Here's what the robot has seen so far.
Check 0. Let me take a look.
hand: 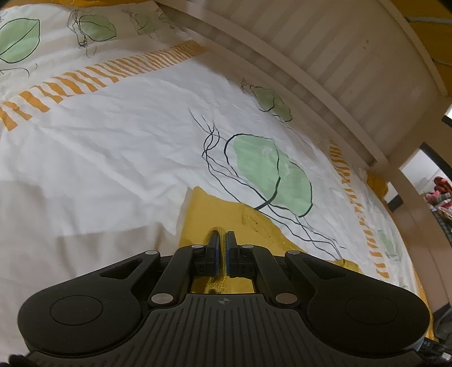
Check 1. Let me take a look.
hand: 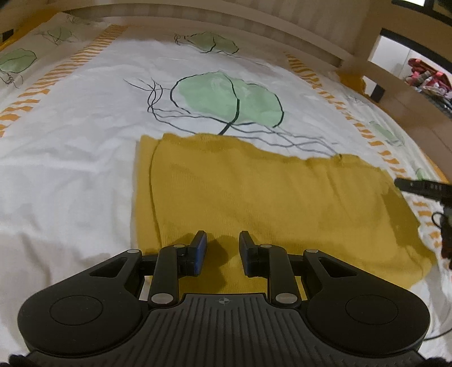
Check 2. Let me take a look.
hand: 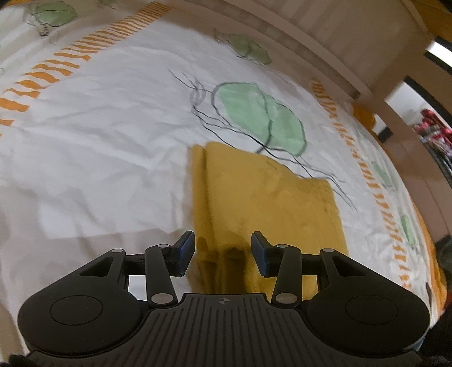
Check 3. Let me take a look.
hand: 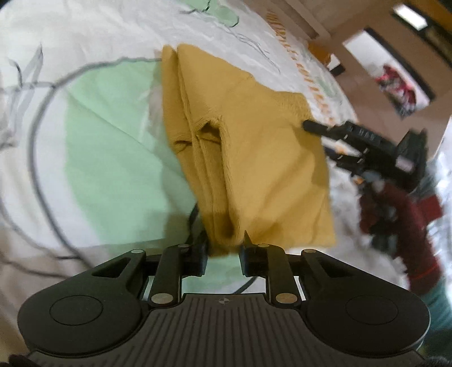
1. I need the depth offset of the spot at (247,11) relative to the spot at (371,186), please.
Approx. 362 millimetres
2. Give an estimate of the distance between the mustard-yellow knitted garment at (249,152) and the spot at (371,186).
Approx. 194 millimetres
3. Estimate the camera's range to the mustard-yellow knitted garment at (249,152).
Approx. 160 millimetres
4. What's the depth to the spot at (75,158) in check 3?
Approx. 99 millimetres
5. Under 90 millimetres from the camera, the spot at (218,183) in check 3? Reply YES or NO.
NO
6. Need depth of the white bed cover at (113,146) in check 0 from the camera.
Approx. 244 millimetres
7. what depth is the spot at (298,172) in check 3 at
Approx. 204 millimetres
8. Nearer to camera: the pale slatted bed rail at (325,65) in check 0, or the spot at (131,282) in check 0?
The spot at (131,282) in check 0
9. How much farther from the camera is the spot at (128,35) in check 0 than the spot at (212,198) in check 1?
290 millimetres
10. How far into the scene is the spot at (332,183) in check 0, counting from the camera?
Approx. 657 millimetres
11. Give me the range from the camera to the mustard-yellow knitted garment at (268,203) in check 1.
Approx. 218 millimetres
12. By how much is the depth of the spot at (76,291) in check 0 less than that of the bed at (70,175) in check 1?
125 millimetres
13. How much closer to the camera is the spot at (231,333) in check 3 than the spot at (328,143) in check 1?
315 millimetres
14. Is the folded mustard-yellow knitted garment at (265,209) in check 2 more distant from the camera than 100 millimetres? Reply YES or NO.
YES
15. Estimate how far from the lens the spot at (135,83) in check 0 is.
Approx. 386 millimetres
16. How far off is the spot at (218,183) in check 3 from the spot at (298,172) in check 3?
Approx. 106 millimetres
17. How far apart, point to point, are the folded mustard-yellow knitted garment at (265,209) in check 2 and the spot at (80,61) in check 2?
Approx. 437 millimetres
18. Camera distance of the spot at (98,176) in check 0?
Approx. 203 millimetres
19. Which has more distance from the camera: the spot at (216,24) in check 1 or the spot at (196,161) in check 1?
The spot at (216,24) in check 1
